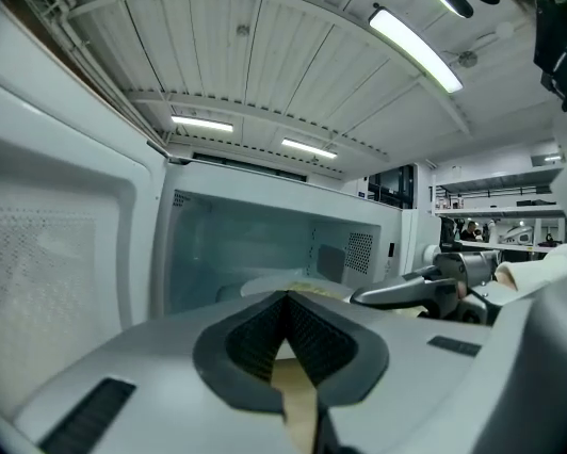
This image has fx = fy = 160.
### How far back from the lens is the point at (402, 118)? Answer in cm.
188.6

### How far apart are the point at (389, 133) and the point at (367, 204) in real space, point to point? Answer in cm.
329.9

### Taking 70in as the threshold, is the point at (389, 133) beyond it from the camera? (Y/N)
Y.

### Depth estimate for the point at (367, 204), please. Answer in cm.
21.5

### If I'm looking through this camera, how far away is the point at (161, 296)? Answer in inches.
6.0

